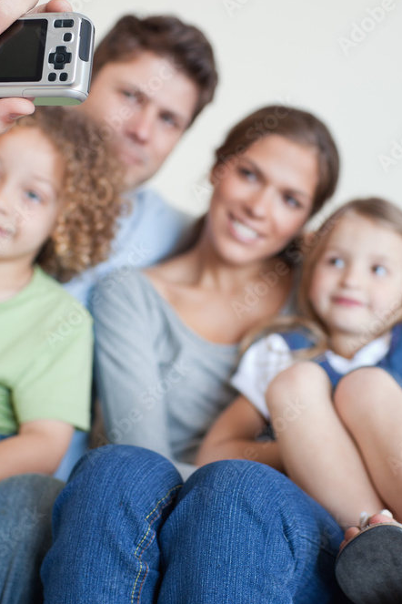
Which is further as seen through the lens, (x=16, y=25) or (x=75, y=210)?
(x=75, y=210)

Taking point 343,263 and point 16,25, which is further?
point 343,263

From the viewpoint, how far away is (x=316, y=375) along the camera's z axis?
3.34ft

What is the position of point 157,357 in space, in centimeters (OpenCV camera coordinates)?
(-8, 10, 129)

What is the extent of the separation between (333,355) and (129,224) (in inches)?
19.5

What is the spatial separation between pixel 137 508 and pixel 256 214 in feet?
2.25

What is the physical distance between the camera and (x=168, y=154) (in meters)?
1.50

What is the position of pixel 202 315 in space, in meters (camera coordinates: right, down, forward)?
(0.00, 0.03, 1.34)

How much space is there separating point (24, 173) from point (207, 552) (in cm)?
71

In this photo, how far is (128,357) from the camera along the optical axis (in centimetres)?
120

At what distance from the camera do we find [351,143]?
1.79 meters

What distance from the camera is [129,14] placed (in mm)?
1559

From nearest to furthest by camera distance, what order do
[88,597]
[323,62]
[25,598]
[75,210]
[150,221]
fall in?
[88,597] < [25,598] < [75,210] < [150,221] < [323,62]

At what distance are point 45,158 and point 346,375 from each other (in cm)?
60

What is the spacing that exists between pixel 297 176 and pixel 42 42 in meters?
0.71

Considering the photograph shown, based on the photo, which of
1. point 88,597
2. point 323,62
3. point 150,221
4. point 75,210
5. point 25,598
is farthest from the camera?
point 323,62

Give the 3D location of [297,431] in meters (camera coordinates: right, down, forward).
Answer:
(0.13, 0.17, 0.95)

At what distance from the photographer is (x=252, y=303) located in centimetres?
137

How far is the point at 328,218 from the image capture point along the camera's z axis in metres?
1.35

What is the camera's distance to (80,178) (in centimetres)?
122

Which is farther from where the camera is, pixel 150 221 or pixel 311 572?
pixel 150 221

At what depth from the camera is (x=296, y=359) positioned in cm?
120

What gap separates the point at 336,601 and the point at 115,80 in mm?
1071
